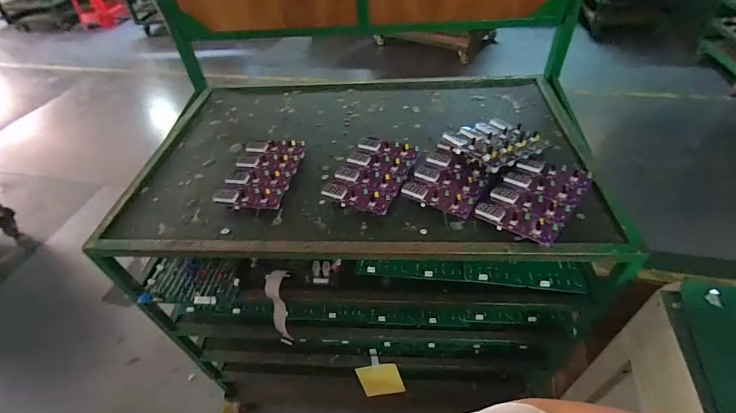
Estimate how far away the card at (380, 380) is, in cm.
85.7
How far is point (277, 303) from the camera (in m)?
0.656
